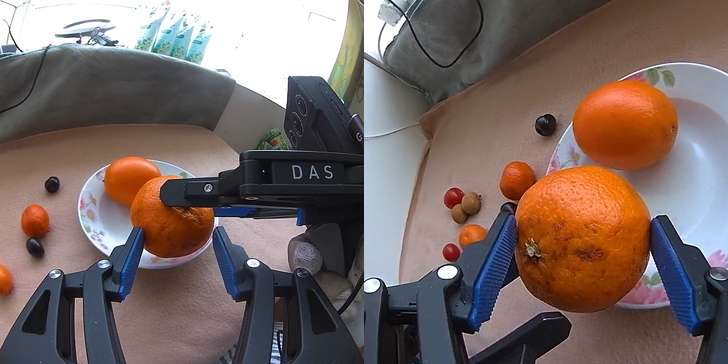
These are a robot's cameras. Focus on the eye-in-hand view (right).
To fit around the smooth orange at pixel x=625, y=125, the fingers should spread 7 cm.
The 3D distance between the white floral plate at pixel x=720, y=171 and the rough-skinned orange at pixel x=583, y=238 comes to 11 cm.
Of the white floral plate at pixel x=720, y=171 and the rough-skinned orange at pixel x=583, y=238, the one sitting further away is the white floral plate.
